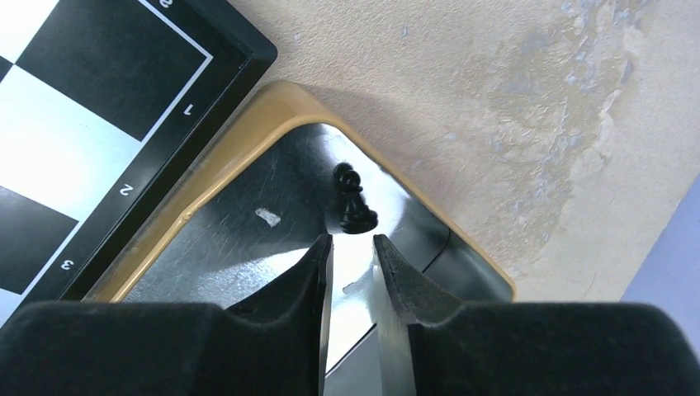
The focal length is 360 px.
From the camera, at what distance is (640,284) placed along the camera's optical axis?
0.916 ft

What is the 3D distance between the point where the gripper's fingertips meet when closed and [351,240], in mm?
9

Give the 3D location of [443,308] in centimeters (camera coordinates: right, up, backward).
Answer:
(1.8, -2.1, -7.3)

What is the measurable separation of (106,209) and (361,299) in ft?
0.368

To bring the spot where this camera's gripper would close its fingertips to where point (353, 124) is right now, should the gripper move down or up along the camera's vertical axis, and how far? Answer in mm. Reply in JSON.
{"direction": "up", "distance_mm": 46}

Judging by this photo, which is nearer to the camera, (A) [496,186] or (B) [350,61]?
(B) [350,61]

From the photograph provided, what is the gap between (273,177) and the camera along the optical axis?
136 millimetres

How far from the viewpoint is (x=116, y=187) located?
0.349 ft

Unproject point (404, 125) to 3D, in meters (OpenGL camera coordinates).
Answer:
(0.020, 0.032, -0.148)

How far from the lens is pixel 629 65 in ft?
0.568

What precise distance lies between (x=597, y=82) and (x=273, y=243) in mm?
169

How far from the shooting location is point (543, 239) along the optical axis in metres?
0.208

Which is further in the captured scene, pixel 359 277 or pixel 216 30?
pixel 359 277

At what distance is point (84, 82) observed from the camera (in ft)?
0.304

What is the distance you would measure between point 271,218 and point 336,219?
0.088 ft

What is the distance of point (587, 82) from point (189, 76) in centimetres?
17.3

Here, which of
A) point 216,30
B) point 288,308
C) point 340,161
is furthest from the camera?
point 340,161

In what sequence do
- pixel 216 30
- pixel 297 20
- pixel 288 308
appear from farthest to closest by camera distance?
pixel 297 20 → pixel 216 30 → pixel 288 308

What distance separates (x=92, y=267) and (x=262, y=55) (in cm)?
8.7

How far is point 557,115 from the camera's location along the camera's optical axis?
0.564ft

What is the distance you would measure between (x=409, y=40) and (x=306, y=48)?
0.039m

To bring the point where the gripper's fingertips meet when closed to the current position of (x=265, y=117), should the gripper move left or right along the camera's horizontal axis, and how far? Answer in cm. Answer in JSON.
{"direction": "left", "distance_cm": 2.4}

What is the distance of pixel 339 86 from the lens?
132 mm

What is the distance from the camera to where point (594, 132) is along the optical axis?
185mm

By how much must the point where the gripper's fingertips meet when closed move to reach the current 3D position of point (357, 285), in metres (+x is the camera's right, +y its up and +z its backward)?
(0.002, -0.023, -0.020)

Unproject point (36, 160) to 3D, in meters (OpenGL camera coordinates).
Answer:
(-0.088, 0.012, -0.097)
